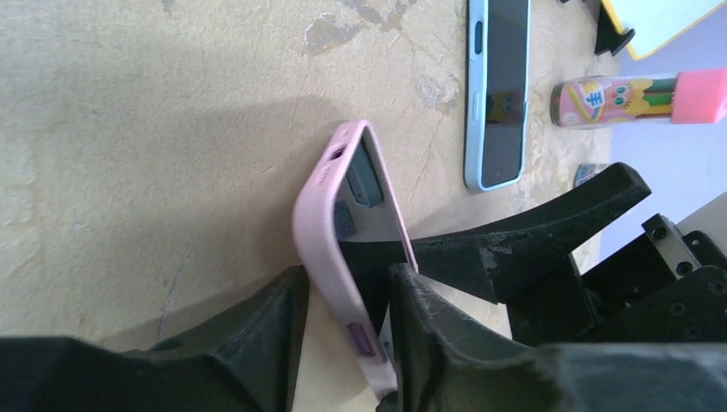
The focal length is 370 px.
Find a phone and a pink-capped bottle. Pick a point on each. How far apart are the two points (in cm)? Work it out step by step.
Phone: at (346, 210), depth ≈ 15.9 cm
Pink-capped bottle: at (680, 99), depth ≈ 28.7 cm
Gap in the image plane ≈ 26.9 cm
Depth gap = 28.7 − 15.9 = 12.8 cm
Total distance = √(gap in the image plane² + depth gap²) = √(26.9² + 12.8²) = 29.8 cm
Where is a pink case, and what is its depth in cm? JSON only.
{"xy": [314, 232], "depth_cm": 10.7}
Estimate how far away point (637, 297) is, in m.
0.167
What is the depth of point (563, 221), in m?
0.174
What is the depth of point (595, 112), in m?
0.330
